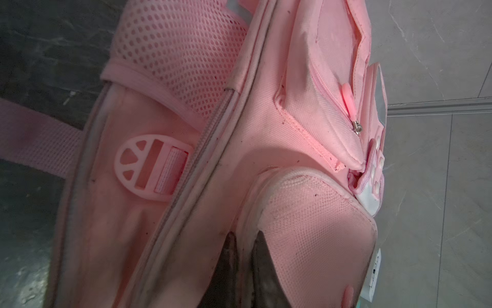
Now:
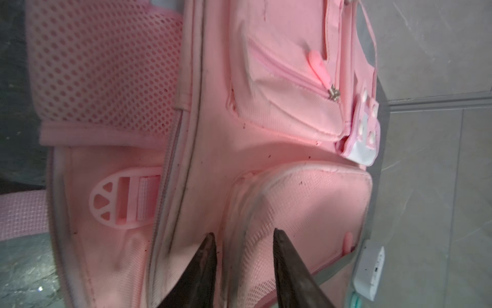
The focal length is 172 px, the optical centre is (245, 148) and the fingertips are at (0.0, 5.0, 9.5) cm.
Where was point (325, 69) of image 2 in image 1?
[353, 103]
